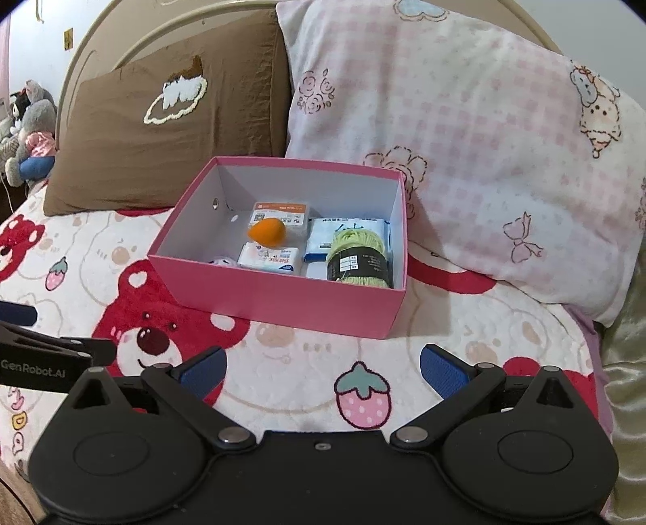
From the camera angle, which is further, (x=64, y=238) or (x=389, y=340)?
(x=64, y=238)

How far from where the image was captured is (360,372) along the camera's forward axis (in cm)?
32.7

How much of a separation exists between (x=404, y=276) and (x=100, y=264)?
0.481m

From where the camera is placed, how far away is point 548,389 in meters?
0.067

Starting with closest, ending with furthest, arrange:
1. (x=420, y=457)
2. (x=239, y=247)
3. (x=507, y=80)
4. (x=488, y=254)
(x=420, y=457)
(x=507, y=80)
(x=488, y=254)
(x=239, y=247)

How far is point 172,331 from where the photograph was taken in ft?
1.147

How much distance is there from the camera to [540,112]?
0.273 metres

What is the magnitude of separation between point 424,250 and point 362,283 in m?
0.171

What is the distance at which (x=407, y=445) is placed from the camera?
54 mm

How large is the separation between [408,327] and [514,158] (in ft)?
0.889

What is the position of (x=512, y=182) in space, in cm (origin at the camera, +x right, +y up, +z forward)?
(26.2, 13.4, 33.9)

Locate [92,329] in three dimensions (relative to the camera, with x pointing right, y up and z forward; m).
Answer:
(-0.332, -0.072, 0.339)

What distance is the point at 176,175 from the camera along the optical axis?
45.0cm

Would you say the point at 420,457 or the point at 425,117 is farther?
the point at 425,117

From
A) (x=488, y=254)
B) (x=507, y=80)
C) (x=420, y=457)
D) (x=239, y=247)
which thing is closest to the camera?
(x=420, y=457)

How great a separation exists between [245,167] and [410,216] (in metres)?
0.253

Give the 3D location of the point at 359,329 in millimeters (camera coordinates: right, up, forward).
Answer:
(43, -57, 340)

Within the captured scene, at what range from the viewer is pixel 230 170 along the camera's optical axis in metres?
0.421

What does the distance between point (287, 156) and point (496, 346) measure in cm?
41.8

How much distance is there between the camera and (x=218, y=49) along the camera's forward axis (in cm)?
36.6

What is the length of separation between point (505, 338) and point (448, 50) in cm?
39.0

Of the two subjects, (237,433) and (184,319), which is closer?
(237,433)

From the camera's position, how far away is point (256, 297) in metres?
0.320
